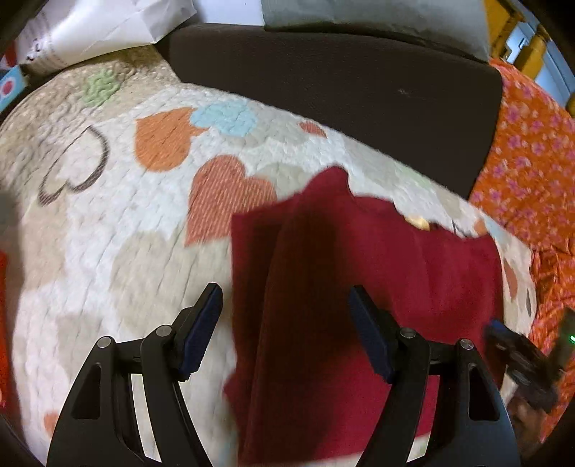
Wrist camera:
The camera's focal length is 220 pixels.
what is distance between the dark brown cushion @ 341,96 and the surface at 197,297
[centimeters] 31.7 cm
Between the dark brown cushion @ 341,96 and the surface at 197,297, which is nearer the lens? The surface at 197,297
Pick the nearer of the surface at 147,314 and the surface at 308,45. The surface at 147,314
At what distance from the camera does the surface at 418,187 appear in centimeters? 29.2 cm
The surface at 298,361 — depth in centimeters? 12.5 cm
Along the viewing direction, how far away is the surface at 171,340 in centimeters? 6.9 cm
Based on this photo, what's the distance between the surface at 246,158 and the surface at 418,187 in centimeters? 25.6 cm
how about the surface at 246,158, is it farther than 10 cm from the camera Yep
